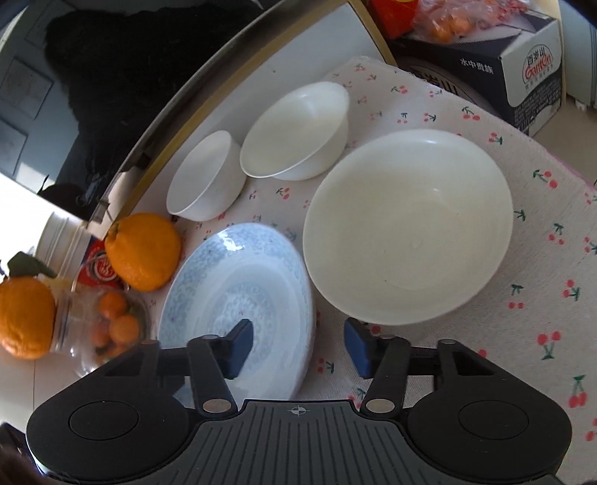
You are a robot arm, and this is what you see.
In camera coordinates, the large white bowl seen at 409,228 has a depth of 6.8 inches.
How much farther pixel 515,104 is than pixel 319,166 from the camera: 3.7 inches.
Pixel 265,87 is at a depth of 12.2 inches.
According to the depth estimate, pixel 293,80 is 12.4 inches from the camera.
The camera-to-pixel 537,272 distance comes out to 4.4 inches.
